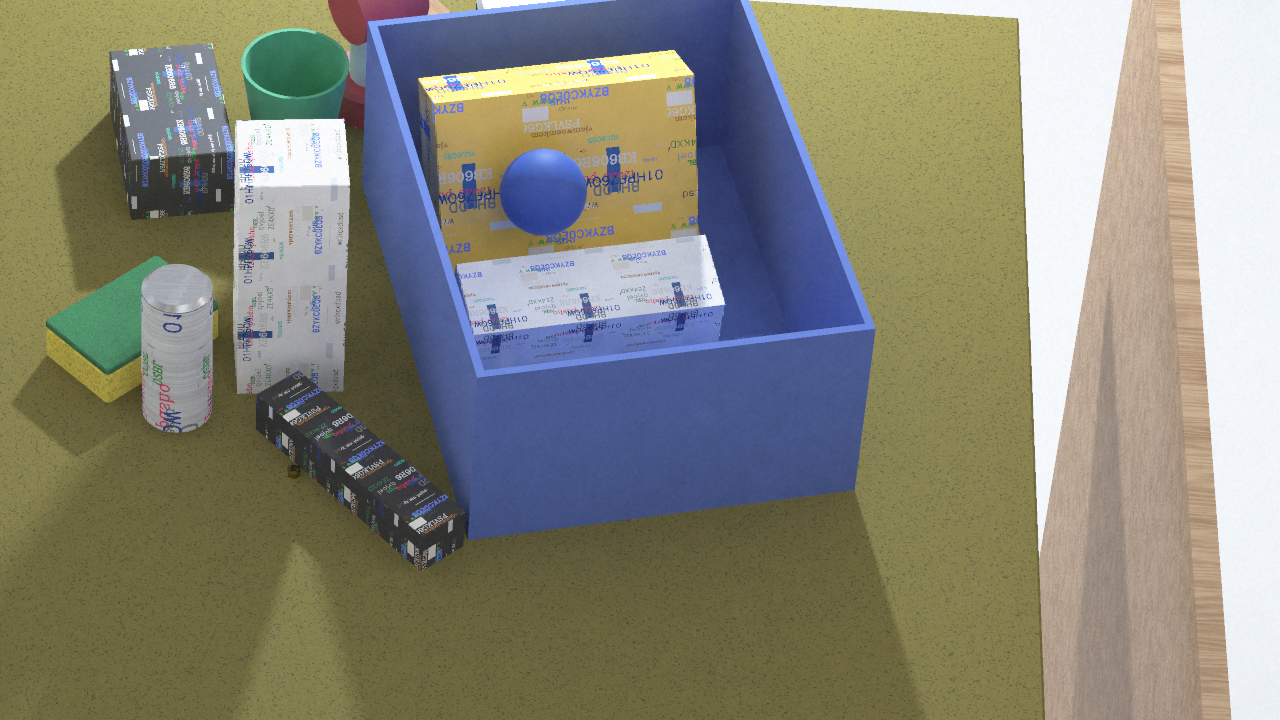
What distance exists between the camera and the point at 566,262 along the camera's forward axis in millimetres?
4035

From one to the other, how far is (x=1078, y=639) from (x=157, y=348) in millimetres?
962

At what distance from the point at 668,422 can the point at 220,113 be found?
0.502 meters

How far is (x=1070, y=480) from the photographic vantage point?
4.645 m

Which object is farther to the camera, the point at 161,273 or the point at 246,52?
the point at 246,52

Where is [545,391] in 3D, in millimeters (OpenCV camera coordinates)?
(-69, 23, 3840)

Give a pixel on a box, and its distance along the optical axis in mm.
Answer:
(360, 470), 3922 mm

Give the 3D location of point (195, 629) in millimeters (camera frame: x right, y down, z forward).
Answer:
(-325, 197, 3849)

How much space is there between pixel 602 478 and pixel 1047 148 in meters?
1.546

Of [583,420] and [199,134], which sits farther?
[199,134]

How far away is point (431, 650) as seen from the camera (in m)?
3.849

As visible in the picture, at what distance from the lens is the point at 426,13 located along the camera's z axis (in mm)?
4202

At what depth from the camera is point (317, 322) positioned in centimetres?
398.1

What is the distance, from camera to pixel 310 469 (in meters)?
3.963

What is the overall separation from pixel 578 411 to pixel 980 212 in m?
0.509

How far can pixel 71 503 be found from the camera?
3933mm

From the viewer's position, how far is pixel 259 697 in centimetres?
380.6
